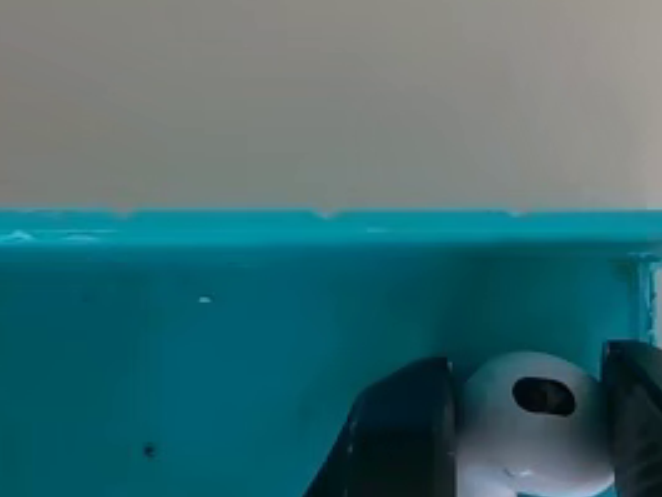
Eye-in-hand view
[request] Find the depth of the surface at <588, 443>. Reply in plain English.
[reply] Looks like 3.7 inches.
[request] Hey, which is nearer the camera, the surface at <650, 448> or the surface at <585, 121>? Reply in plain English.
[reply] The surface at <650, 448>, it seems.
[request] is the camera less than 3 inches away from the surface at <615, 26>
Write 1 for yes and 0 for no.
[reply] 0
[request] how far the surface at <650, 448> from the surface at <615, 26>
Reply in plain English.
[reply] I get 2.5 inches.
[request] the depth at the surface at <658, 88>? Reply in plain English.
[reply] I'd estimate 4.9 inches.
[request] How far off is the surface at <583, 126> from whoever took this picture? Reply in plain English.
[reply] It's about 4.8 inches away.
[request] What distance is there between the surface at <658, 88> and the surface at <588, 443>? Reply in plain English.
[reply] Best guess: 2.1 inches.
